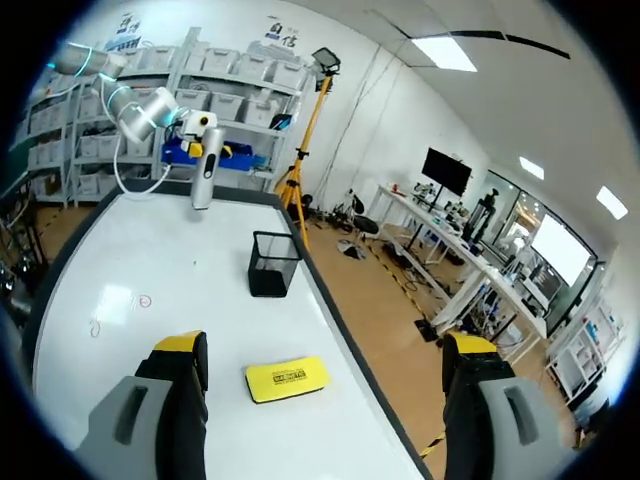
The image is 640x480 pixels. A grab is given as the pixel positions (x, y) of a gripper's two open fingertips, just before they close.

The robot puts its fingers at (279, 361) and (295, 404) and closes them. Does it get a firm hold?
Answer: Yes

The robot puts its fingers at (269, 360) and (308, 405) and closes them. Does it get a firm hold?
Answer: Yes

